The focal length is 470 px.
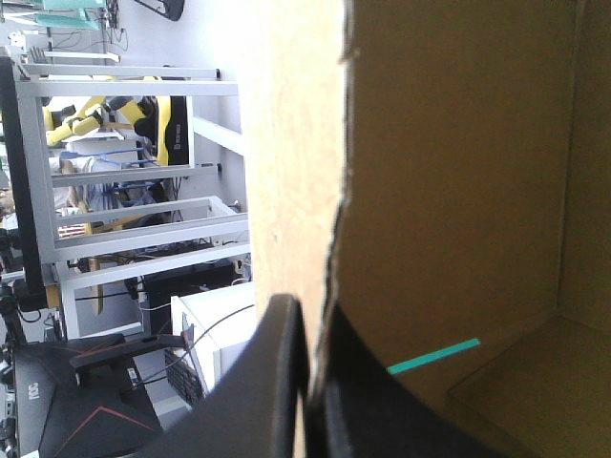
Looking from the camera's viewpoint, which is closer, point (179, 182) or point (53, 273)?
point (53, 273)

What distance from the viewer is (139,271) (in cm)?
182.6

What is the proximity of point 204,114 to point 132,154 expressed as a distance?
98.2 centimetres

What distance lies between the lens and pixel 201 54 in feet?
8.935

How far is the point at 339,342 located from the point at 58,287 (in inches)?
71.72

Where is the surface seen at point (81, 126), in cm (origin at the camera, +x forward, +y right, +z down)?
(277.0, -127.7, -46.1)

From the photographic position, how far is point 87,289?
1.962 metres

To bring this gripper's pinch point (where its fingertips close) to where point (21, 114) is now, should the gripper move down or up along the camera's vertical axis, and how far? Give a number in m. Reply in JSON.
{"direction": "up", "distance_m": 0.307}

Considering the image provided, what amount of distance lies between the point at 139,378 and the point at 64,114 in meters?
1.929

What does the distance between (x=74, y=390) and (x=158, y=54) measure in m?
2.540

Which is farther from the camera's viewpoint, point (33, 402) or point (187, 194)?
point (187, 194)

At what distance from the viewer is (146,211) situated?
2.547 m

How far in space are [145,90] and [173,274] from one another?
83.5cm

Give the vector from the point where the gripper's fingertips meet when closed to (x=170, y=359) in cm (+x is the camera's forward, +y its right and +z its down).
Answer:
(155.1, -46.1, 51.1)

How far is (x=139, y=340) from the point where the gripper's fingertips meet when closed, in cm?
162.2

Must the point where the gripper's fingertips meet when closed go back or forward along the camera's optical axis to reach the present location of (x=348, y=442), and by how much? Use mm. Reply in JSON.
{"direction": "back", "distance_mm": 60}

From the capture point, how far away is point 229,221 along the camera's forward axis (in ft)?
6.518

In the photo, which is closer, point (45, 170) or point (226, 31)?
point (45, 170)

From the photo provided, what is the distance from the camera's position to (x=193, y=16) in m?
2.764

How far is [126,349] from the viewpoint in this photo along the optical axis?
1.548m

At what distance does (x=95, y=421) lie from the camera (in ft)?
4.404

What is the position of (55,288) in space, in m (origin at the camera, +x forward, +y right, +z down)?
(1.678, -0.864, 0.294)

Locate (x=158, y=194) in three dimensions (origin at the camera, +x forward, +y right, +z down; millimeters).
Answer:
(3461, -1047, -83)

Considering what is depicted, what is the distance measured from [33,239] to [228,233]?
2.689 ft

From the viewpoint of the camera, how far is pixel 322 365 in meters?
0.085
